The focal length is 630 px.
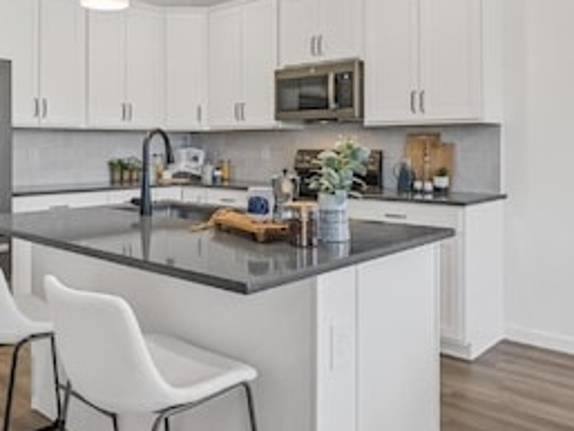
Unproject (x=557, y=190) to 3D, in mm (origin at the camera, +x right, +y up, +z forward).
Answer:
(1578, 165, 3805)

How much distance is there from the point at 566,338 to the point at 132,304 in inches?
105

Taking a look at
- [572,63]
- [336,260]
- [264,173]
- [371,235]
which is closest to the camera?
[336,260]

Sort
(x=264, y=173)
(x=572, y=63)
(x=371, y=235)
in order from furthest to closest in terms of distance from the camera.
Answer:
(x=264, y=173), (x=572, y=63), (x=371, y=235)

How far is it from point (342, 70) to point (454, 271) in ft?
5.13

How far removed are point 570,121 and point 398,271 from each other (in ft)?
7.14

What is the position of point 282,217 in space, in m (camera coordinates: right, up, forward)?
(-0.02, 0.00, 2.31)

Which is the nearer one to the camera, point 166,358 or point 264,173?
point 166,358

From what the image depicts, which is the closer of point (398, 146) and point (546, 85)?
point (546, 85)

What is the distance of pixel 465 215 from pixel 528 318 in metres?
0.86

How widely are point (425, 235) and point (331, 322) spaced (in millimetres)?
513

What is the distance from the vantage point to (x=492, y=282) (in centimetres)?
393

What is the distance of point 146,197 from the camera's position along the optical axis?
2.65m

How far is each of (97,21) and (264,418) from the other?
12.3 ft

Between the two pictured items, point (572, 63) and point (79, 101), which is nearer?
point (572, 63)

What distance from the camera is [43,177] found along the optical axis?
481cm

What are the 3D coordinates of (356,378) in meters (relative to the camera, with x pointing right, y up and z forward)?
(0.20, -0.47, 1.93)

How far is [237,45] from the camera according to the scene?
5.00m

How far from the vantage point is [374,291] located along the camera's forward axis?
1987mm

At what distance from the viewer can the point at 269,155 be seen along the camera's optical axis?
5280 mm

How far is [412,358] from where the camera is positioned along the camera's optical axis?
2.22 m

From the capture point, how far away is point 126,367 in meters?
1.55

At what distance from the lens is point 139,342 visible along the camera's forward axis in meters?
1.53
